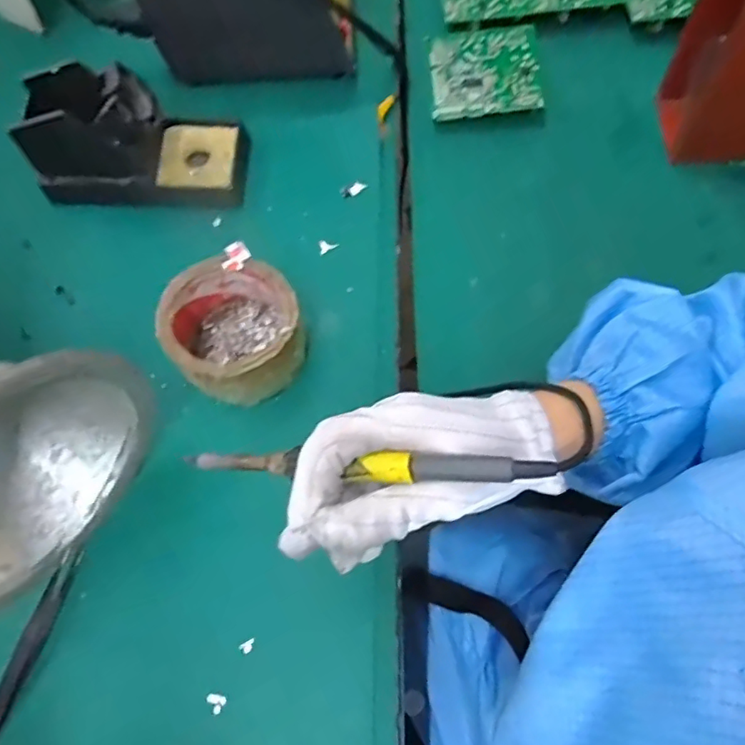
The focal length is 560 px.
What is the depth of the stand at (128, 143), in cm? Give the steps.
Opposite edges: (8, 132), (248, 137)
True size ≈ 18.0 cm
Size in pixels = √((248 - 8)² + (137 - 132)²) = 240 px
Distance from the camera = focal length · true size / size in pixels = 560 · 18.0 / 240 = 42.0 cm
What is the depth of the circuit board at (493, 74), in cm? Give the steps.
Opposite edges: (430, 80), (540, 66)
True size ≈ 9.7 cm
Size in pixels = √((540 - 430)² + (80 - 66)²) = 111 px
Distance from the camera = focal length · true size / size in pixels = 560 · 9.7 / 111 = 48.9 cm
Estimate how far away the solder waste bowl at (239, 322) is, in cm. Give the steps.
Opposite edges: (155, 331), (306, 332)
True size ≈ 10.4 cm
Size in pixels = √((306 - 155)² + (332 - 331)²) = 151 px
Distance from the camera = focal length · true size / size in pixels = 560 · 10.4 / 151 = 38.6 cm
